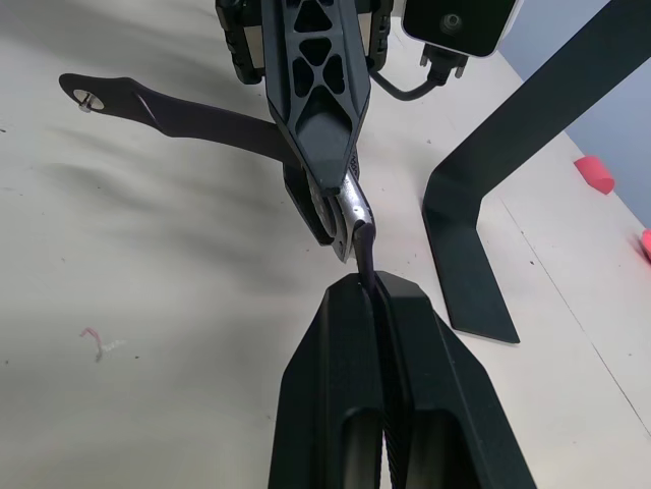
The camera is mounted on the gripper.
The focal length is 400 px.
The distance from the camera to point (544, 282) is 31.6 cm.
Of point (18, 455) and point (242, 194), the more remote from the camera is point (242, 194).
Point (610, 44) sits 19.9 cm from the camera.
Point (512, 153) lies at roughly 25.9 cm from the camera.
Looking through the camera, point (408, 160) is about 31.4 cm away.
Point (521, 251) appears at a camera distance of 32.8 cm.
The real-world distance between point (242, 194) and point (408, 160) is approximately 16.5 cm.
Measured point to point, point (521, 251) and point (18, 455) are 33.3 cm apart.
